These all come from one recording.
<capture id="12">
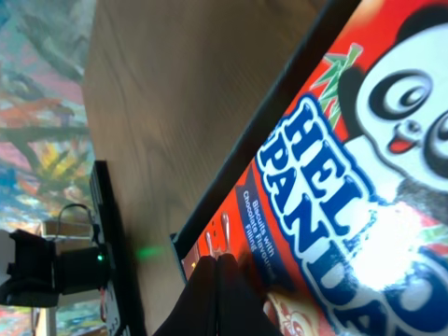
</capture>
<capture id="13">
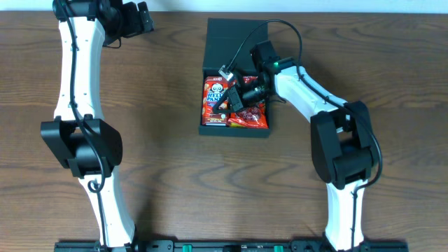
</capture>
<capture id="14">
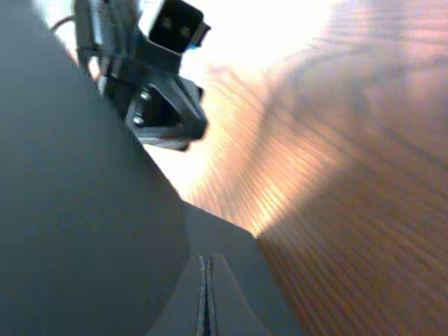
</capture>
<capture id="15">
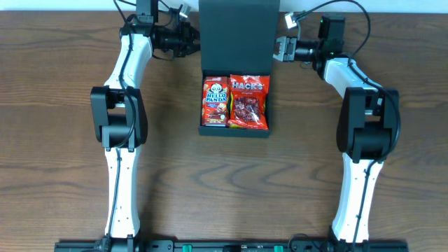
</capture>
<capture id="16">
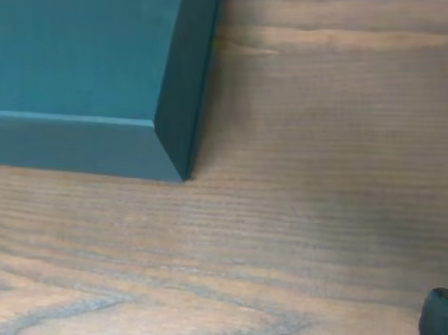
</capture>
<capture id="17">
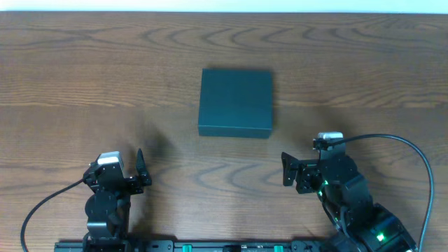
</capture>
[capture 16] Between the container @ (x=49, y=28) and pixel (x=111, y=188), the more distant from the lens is pixel (x=111, y=188).
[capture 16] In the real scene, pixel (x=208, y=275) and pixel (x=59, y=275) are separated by four inches, point to point.
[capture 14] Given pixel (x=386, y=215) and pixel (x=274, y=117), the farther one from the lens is pixel (x=274, y=117).
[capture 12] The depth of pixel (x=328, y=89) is three inches.
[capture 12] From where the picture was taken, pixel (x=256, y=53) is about nine inches away.
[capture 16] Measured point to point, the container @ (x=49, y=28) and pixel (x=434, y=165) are nine inches apart.
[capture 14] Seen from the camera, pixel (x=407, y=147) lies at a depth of eight inches.
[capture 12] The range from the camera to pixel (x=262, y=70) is eight inches.
